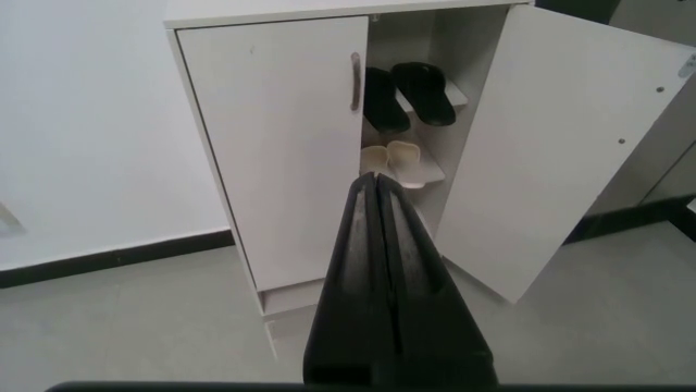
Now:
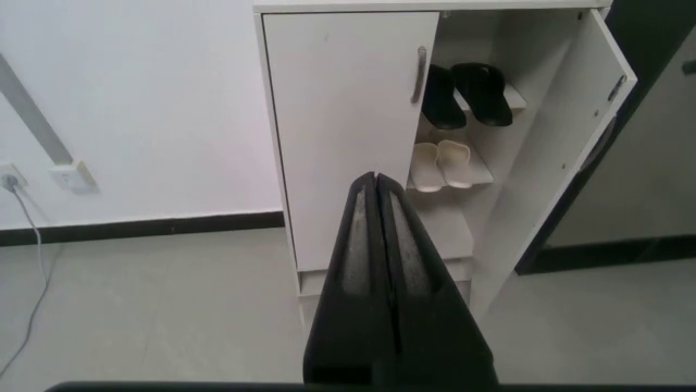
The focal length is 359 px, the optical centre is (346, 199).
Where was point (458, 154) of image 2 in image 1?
[408, 153]
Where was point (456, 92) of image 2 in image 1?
[398, 93]
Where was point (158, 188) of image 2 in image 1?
[95, 220]
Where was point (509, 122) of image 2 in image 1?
[452, 120]
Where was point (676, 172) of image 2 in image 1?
hidden
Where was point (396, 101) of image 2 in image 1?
[335, 110]
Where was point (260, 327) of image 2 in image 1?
[224, 354]
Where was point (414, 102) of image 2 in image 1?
[355, 109]
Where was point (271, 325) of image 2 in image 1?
[235, 350]
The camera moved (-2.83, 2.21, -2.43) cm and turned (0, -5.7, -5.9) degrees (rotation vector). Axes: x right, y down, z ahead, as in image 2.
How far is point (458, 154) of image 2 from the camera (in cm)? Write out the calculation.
In image 1: (408, 153)
Lens distortion: small
Without the rotation = (408, 153) rotated by (0, 5.7, 5.9) degrees = (450, 161)
Disparity in x = 450 − 458 = -8 px, too small to triangulate
Depth by eye ≈ 91.1 cm
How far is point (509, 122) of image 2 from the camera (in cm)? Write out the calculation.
In image 1: (452, 120)
Lens distortion: small
Without the rotation = (452, 120) rotated by (0, 5.7, 5.9) degrees = (500, 131)
Disparity in x = 500 − 509 = -9 px, too small to triangulate
Depth by eye ≈ 66.6 cm
